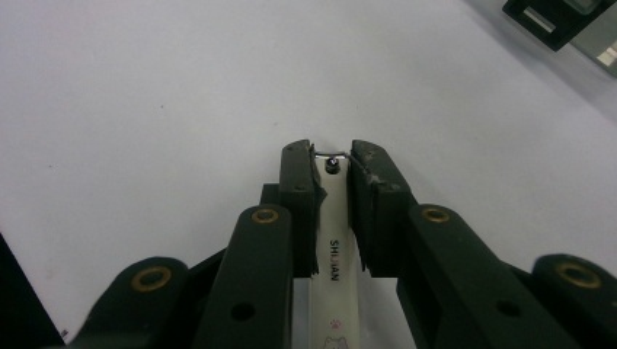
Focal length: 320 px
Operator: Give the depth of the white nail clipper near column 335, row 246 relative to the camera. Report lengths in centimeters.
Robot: ~9.0 cm
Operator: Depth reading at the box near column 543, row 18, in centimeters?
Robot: ~11.5 cm
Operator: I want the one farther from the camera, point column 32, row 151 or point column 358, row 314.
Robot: point column 32, row 151
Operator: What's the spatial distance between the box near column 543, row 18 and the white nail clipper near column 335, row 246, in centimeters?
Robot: ~11.4 cm
